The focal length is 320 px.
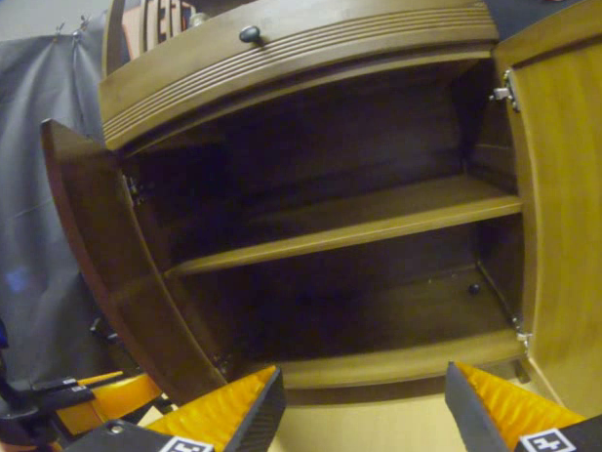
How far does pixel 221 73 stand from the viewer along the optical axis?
1.078ft

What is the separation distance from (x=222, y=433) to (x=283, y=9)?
0.429 metres

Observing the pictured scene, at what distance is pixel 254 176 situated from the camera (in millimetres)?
694

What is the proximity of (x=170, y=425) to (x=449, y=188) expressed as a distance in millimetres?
509

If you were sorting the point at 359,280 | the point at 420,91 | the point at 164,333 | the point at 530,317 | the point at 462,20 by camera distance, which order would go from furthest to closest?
1. the point at 359,280
2. the point at 420,91
3. the point at 164,333
4. the point at 530,317
5. the point at 462,20

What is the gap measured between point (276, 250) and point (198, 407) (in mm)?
319

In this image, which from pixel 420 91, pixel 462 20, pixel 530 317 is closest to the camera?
pixel 462 20

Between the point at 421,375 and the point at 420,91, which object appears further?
the point at 420,91

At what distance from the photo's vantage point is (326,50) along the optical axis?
29.4 cm

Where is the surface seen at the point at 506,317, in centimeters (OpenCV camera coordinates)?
(35.9, 18.4, 44.7)

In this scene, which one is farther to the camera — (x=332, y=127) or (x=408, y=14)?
(x=332, y=127)

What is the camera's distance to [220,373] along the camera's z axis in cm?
50.2

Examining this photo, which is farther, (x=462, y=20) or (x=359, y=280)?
(x=359, y=280)

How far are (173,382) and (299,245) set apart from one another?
0.293 metres

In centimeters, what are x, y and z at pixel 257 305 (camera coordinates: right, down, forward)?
(-10.9, 21.1, 72.6)

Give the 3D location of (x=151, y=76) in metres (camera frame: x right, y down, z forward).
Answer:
(-0.217, -0.232, 0.356)

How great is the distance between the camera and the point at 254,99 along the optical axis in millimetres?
339

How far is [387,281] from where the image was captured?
2.396 ft

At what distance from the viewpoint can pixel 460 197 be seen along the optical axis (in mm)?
408

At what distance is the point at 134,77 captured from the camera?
0.364 metres

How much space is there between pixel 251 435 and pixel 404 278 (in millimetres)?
685

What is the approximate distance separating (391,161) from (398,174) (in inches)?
1.31

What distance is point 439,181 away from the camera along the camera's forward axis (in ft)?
1.795
